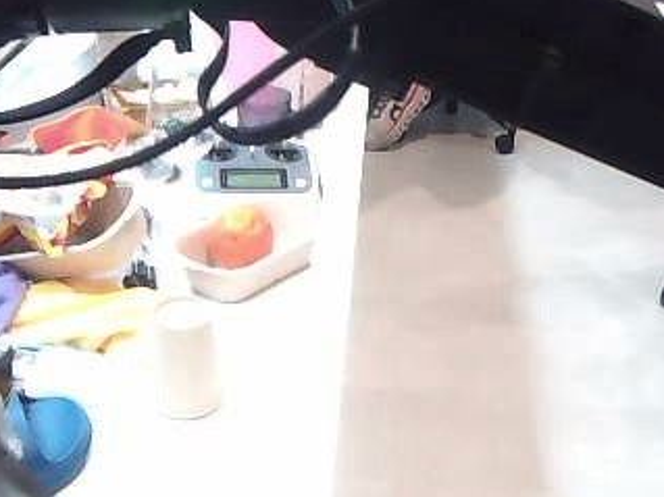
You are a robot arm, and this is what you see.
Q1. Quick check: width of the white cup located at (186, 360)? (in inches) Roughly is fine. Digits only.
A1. 2

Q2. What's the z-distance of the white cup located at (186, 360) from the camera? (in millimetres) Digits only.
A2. 850

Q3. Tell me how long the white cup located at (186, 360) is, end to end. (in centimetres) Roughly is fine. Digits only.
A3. 11

